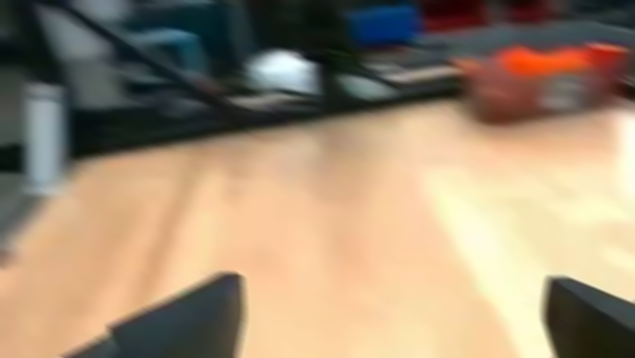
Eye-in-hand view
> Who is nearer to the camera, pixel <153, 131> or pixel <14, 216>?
It's pixel <14, 216>.
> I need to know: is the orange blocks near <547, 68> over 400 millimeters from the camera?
yes
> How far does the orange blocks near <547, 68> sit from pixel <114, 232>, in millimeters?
Looks like 504 millimeters.
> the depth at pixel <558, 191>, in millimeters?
Roughly 439 millimeters from the viewpoint.
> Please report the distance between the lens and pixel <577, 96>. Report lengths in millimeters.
Pixel <577, 96> sits about 595 millimeters away.
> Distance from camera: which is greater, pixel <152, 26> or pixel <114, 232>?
Pixel <152, 26>.
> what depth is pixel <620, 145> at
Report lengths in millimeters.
Roughly 502 millimeters.
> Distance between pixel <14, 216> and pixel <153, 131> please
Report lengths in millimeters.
I get 219 millimeters.
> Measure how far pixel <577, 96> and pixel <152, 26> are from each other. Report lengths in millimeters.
About 2427 millimeters apart.
